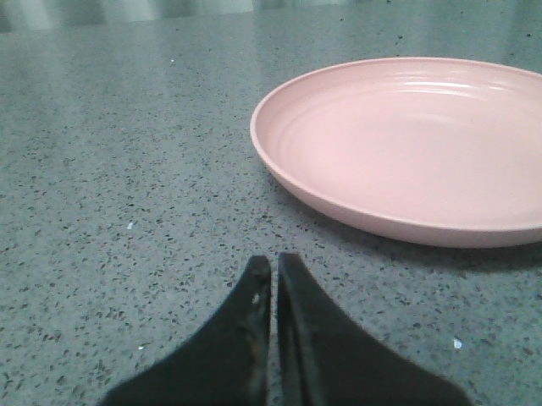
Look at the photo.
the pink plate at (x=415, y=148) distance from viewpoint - 261 mm
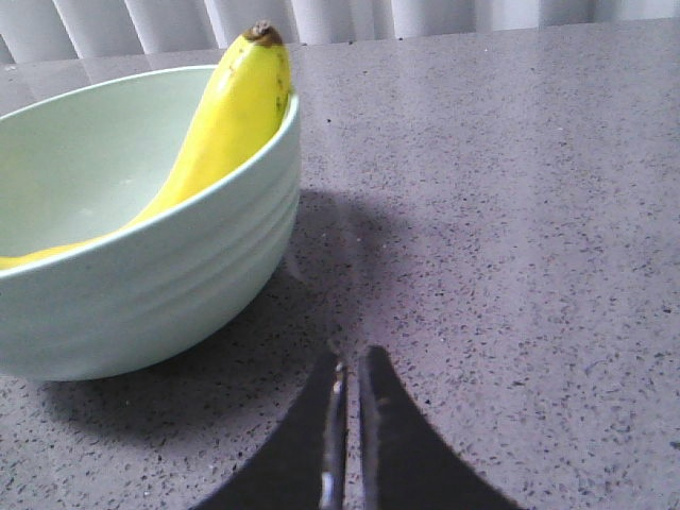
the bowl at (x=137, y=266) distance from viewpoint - 164 mm
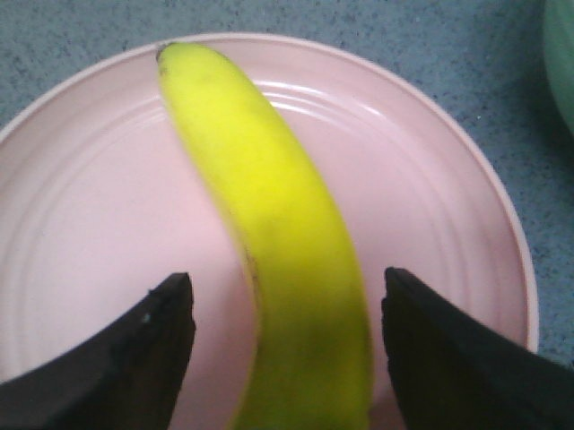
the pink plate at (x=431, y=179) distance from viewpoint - 188 mm
